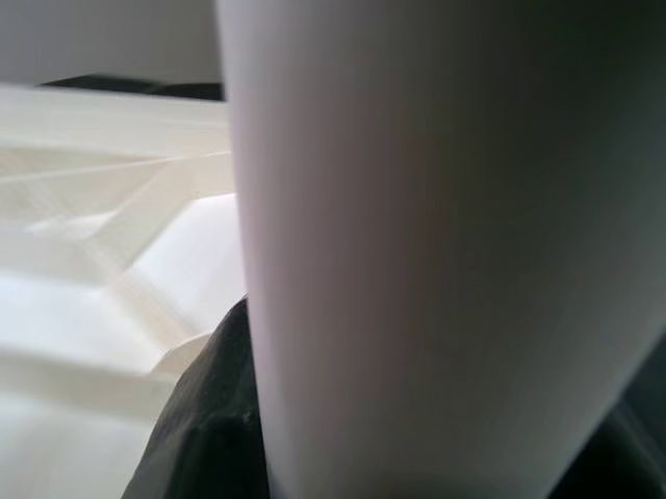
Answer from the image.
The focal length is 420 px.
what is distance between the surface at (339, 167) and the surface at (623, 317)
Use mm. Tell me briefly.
45 millimeters or so.
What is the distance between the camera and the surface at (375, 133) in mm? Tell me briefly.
45 millimeters.
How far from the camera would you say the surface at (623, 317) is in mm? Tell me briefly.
58 millimeters from the camera.
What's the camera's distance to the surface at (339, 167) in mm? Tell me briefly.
Roughly 48 millimeters from the viewpoint.
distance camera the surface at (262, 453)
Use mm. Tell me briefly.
Around 60 millimeters.
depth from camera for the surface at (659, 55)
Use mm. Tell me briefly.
41 millimeters, roughly.
